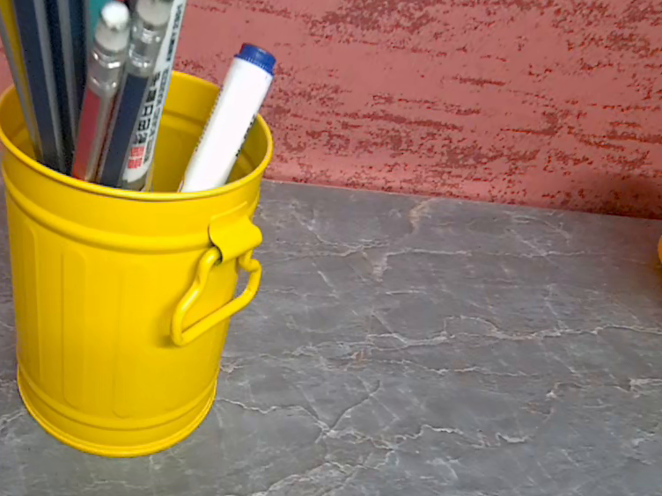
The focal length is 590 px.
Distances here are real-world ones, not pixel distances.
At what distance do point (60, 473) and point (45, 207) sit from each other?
105 millimetres

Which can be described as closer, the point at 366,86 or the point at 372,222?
the point at 372,222

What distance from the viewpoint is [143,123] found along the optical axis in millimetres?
151

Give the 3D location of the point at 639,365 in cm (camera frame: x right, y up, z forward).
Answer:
(15.6, -6.3, 37.7)

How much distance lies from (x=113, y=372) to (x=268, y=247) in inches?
7.24

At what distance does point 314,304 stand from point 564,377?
13.0 cm

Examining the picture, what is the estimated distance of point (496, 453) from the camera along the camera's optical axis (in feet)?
0.95

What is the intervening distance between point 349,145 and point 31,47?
0.36 meters

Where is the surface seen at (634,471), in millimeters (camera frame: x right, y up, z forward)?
(129, -97, 308)

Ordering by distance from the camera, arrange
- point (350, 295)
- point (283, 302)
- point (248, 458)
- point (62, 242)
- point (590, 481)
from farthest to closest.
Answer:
point (350, 295) > point (283, 302) > point (590, 481) > point (248, 458) > point (62, 242)

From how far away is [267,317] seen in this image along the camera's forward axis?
0.32 metres

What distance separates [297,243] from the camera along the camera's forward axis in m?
0.38

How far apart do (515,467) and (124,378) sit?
180mm

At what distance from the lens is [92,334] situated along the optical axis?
187mm

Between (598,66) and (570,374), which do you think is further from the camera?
(598,66)

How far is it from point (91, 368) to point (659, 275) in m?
0.39

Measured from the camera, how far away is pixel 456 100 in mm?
483

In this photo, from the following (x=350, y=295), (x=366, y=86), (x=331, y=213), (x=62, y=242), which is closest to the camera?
(x=62, y=242)

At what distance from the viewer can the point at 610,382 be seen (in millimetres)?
358

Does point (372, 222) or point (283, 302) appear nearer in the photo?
point (283, 302)

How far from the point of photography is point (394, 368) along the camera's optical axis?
1.039ft

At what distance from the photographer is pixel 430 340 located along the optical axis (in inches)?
13.47

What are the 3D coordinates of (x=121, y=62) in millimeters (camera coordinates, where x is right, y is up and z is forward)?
(-46, 38, 128)
